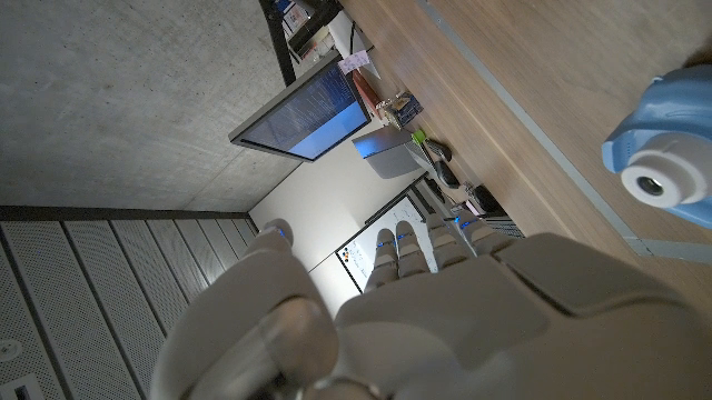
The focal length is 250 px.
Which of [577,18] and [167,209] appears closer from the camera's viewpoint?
[577,18]

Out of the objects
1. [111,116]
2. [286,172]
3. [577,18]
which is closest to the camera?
[577,18]

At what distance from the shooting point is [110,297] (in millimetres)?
1230

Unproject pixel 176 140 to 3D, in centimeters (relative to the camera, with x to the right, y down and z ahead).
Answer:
(-102.6, -37.5, 139.9)

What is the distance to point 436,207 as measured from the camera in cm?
209.1

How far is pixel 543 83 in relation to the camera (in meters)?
0.22

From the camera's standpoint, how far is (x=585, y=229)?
30.7 cm

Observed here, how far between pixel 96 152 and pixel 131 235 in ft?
1.75

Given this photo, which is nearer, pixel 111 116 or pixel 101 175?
pixel 111 116

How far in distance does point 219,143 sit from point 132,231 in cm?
71.6

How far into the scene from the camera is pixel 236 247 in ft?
7.40

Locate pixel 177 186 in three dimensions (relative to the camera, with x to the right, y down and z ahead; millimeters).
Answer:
(-1234, -166, 1693)

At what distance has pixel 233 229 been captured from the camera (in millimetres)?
2368

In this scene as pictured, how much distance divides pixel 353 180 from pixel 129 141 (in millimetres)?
1633

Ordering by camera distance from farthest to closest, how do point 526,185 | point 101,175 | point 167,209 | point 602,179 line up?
point 167,209 → point 101,175 → point 526,185 → point 602,179

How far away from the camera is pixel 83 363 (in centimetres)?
102.4

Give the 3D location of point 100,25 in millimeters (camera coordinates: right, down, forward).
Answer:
(-860, -578, 828)

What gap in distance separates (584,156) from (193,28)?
134.4 centimetres

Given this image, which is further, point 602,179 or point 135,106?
point 135,106

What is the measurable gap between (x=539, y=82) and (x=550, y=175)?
12.3cm

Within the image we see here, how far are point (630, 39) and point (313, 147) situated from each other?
1054 millimetres

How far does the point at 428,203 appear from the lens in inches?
83.07

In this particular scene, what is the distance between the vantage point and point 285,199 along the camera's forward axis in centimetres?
265.2
